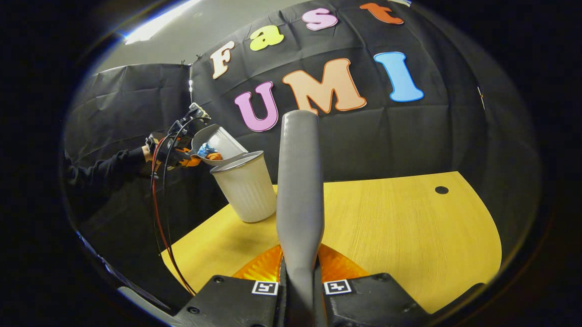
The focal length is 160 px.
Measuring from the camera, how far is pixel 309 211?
92 millimetres

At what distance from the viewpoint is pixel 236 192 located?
0.45 metres

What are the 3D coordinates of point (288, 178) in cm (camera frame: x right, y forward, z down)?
(-0.2, 10.1, 1.1)

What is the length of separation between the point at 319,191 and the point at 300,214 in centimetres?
2.0

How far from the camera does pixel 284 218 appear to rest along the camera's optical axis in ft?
0.30

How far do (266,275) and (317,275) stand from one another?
0.03 meters

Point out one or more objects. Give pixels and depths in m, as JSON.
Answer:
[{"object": "grey broom handle", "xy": [300, 189], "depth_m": 0.097}]

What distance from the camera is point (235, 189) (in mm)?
447

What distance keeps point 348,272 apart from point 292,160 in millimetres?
88

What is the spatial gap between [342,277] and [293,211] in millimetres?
56

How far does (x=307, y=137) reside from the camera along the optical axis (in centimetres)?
11.2

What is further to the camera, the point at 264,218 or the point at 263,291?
the point at 264,218

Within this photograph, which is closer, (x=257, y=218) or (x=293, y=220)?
(x=293, y=220)

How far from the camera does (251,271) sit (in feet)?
0.24

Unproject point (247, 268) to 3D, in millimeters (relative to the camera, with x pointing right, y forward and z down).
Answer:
(-29, 78, 73)

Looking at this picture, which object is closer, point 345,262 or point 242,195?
point 345,262

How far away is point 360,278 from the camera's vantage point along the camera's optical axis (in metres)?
0.06

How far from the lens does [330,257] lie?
0.09 meters
